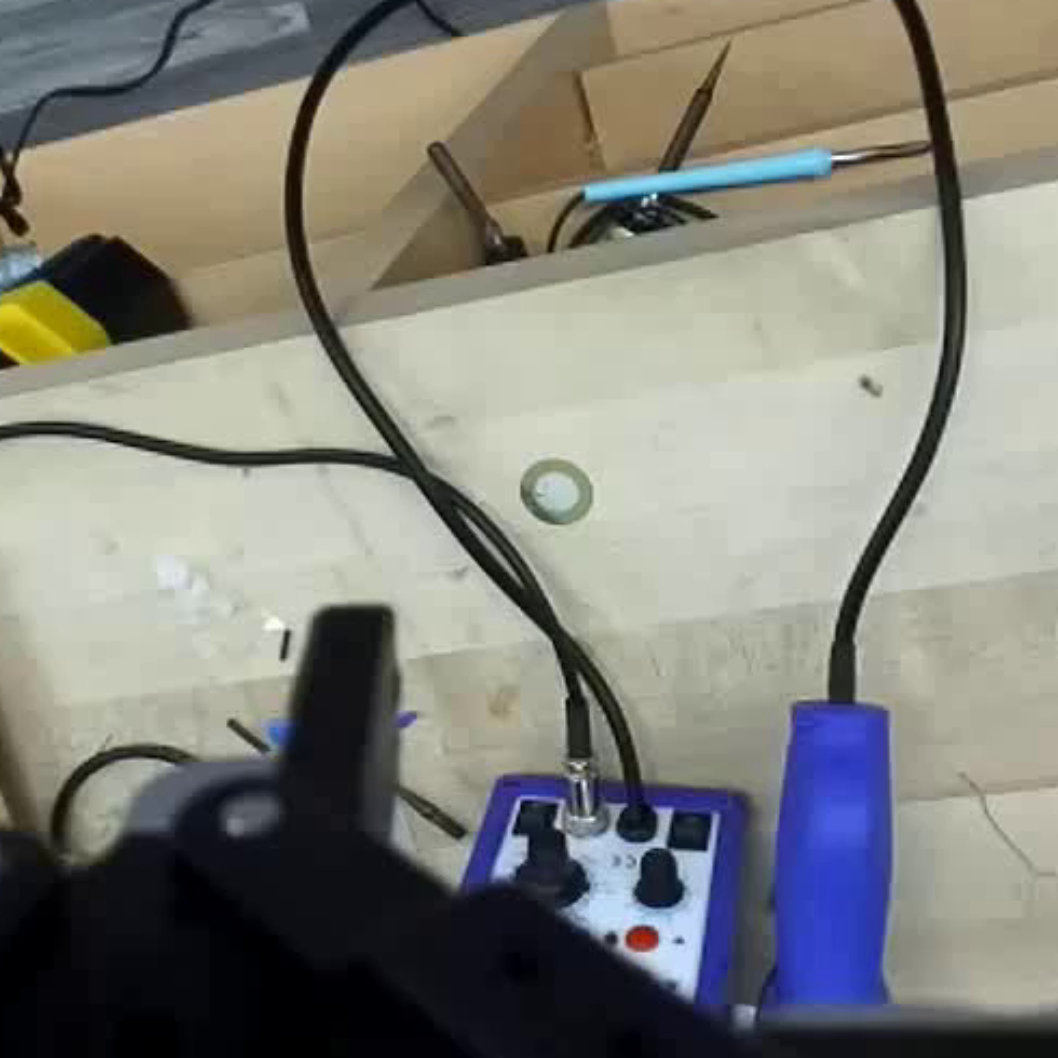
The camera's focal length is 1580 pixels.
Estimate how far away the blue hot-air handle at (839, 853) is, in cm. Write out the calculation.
Real size ≈ 3.7 cm
Edges: (775, 851), (890, 855)
Size in pixels = √((890 − 775)² + (855 − 851)²) = 115 px
Distance from the camera = focal length × real size ÷ size in pixels = 1580 × 3.7 ÷ 115 = 50.8 cm
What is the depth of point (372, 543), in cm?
59.6
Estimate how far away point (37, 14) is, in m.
1.508
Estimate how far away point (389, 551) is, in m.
0.597
